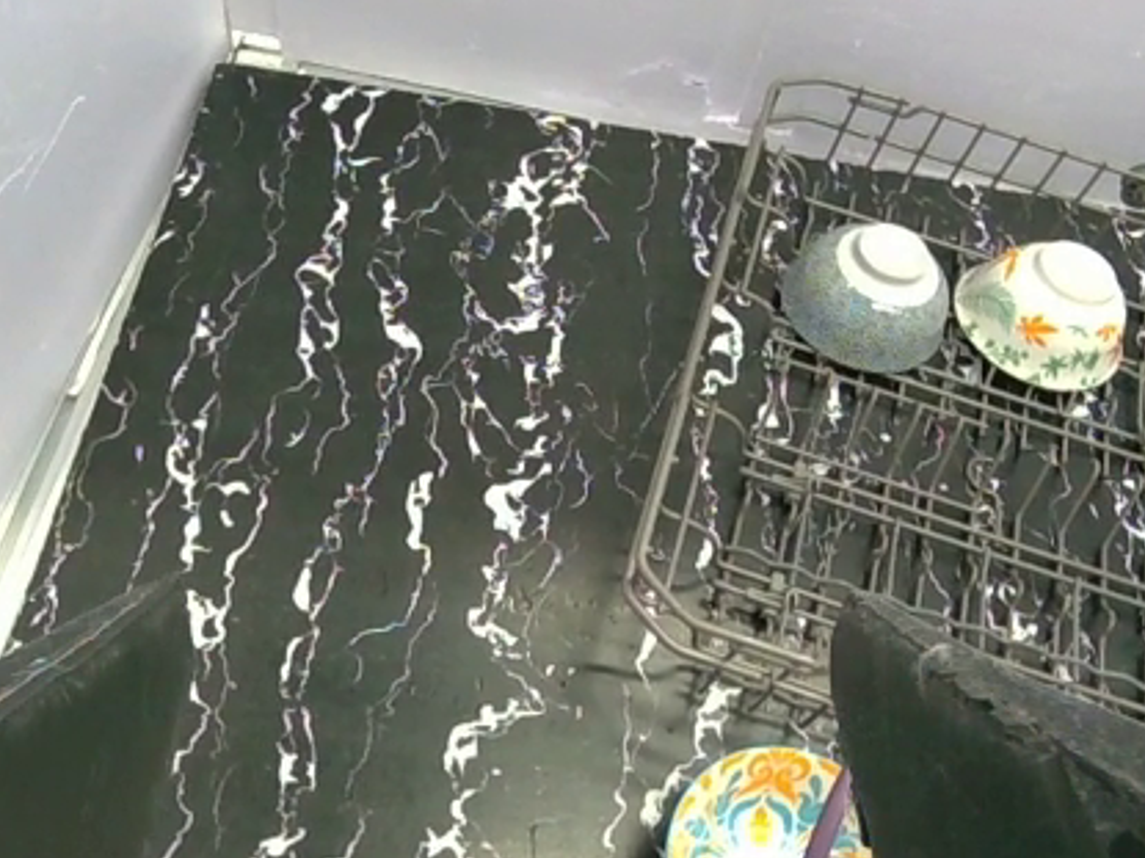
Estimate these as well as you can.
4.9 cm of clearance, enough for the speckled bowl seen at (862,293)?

nope

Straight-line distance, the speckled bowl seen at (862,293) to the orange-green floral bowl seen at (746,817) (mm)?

344 mm

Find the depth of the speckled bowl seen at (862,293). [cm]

70.3 cm

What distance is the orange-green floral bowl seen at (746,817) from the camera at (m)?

0.559 m

